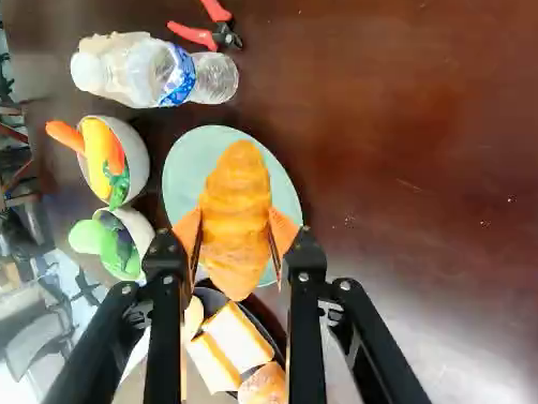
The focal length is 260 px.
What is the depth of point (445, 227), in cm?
24.9
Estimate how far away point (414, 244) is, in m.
0.268
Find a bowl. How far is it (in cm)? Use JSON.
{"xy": [133, 146], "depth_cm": 41.9}
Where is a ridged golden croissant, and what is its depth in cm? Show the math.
Pixel: (236, 197)
Edge pixels: (202, 220), (267, 220)
Size in pixels = 267 - 202 = 65 px
Real size ≈ 4.6 cm
Distance = focal length · real size / size in pixels = 260 · 4.6 / 65 = 18.4 cm
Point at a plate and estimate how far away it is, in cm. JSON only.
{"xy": [195, 152], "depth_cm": 38.6}
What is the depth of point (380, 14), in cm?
23.1
